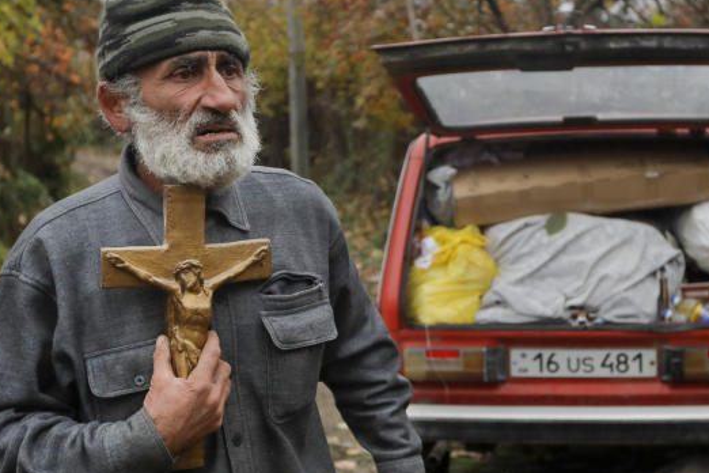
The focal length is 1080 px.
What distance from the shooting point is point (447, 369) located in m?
4.26

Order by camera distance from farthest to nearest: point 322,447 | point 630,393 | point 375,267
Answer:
point 375,267 > point 630,393 > point 322,447

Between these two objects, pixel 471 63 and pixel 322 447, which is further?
pixel 471 63

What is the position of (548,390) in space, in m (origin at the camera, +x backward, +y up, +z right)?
(-4.19, -0.61, 0.76)

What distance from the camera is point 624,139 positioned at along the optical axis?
4784 millimetres

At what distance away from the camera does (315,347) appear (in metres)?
1.89

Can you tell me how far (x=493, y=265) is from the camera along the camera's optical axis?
467 centimetres

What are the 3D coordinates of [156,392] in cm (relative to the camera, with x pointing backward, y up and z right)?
(-166, -24, -30)

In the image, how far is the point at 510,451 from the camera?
230 inches

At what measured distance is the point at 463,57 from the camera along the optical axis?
166 inches

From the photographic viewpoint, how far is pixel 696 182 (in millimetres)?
4611

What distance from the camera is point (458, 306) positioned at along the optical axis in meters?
4.48

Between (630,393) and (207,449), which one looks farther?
(630,393)

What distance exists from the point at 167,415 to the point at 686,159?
356 centimetres

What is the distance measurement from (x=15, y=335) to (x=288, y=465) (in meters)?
0.50

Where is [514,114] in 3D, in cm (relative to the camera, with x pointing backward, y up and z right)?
(-466, 53, 70)

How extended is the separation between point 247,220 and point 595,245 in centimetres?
292

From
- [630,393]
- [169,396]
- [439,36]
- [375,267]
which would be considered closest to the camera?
[169,396]

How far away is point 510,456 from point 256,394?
164 inches

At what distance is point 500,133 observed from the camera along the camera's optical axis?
15.5 ft

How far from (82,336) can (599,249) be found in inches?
124

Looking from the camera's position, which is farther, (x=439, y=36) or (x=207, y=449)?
(x=439, y=36)

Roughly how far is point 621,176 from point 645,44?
2.73 feet
